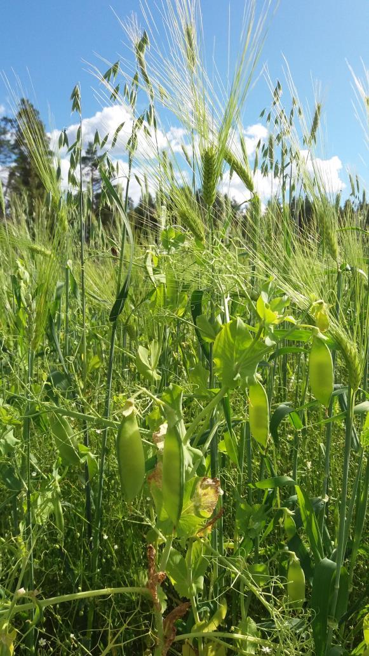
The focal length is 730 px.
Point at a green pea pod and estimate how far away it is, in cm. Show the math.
Location: (131, 455)
Opposite edges: (128, 401), (131, 502)
Apparent size = sqrt((131 - 128)**2 + (502 - 401)**2) = 101 px
Real size ~ 5.3 cm
Distance from the camera = focal length * real size / apparent size = 730 * 5.3 / 101 = 38.3 cm
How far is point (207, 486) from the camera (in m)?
0.435
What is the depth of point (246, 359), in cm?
42.2
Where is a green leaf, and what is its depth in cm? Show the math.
Location: (310, 524)
Opposite edges: (298, 485), (319, 560)
Apparent size = sqrt((319 - 298)**2 + (560 - 485)**2) = 78 px
Real size ~ 5.8 cm
Distance from the camera = focal length * real size / apparent size = 730 * 5.8 / 78 = 54.3 cm
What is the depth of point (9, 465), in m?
0.622
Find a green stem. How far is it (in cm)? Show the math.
Location: (107, 415)
Opposite edges: (87, 635), (130, 159)
Apparent size = sqrt((130 - 87)**2 + (635 - 159)**2) = 478 px
Real size ~ 39.1 cm
Distance from the camera = focal length * real size / apparent size = 730 * 39.1 / 478 = 59.7 cm
